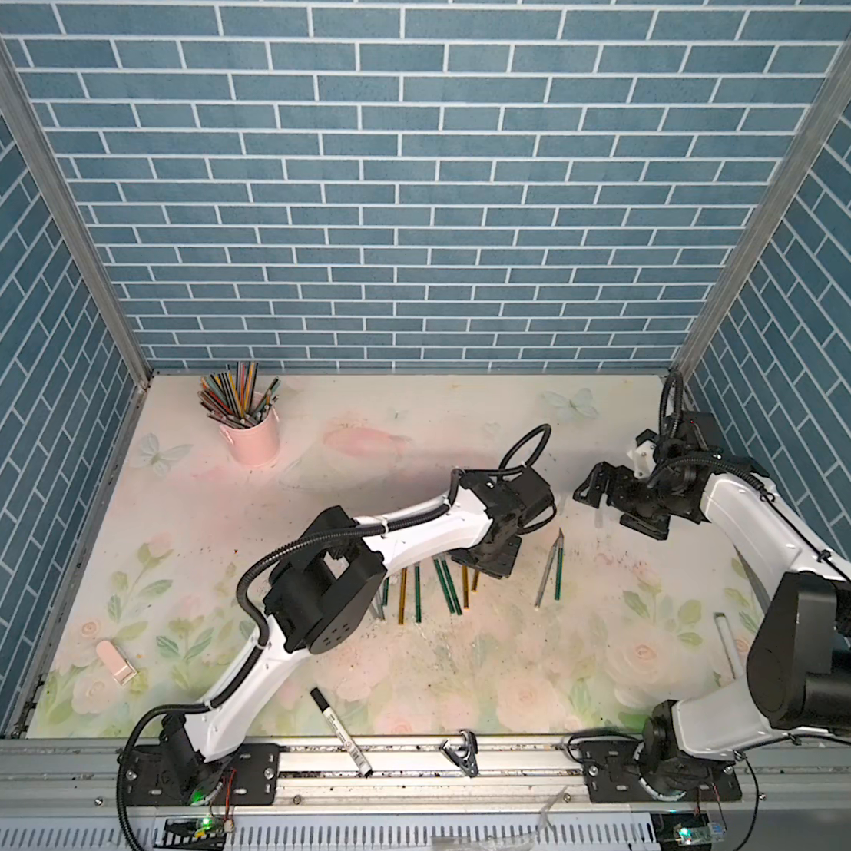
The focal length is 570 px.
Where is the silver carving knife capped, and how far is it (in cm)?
(541, 592), 91.9 cm
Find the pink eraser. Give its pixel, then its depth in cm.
(120, 668), 81.5 cm
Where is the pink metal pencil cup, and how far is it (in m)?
(257, 445), 1.024 m
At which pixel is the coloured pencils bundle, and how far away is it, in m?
(229, 394), 1.000 m
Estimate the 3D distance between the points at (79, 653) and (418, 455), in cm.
65.0
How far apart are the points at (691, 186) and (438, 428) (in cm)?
61.1
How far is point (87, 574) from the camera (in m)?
0.946
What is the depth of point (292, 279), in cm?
108.4
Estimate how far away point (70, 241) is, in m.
0.991
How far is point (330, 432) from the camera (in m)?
1.127
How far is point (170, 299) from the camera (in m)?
1.124
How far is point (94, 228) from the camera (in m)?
1.002
